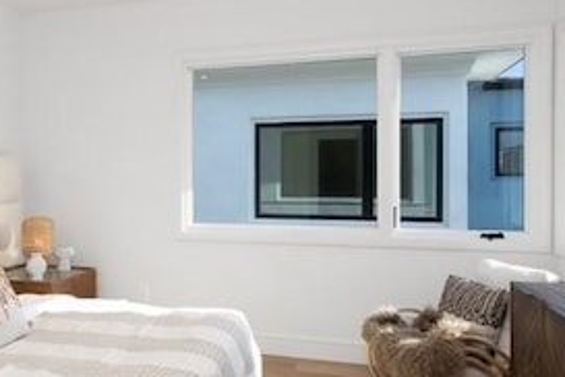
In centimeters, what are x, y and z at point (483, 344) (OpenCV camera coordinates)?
(93, 77, 292)

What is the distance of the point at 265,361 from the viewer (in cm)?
390

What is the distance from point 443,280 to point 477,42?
1.55m

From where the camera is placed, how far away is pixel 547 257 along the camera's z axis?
3865 mm

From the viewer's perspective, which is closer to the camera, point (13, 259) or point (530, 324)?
point (530, 324)

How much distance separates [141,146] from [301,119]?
1.23 m

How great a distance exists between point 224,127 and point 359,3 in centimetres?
130

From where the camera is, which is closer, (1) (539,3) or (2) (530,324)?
(2) (530,324)

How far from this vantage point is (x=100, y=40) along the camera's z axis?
4149 mm

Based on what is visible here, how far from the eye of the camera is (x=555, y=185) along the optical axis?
3.81 metres

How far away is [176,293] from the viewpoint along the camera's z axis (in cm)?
411

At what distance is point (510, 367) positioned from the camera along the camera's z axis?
2.85m

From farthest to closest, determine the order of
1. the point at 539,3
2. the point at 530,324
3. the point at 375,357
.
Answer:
the point at 539,3 → the point at 375,357 → the point at 530,324

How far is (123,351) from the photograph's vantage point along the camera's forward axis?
210cm

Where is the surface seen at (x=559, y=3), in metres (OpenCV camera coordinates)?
(1.59, -1.10, 3.77)

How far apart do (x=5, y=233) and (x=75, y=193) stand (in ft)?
2.28

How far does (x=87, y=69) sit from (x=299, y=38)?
64.5 inches

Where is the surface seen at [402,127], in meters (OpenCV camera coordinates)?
(0.78, -0.42, 4.11)

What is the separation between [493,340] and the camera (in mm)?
3163

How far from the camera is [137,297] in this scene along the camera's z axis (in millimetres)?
4119

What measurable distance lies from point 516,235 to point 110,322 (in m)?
2.69

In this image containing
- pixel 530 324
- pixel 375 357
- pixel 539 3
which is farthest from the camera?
pixel 539 3
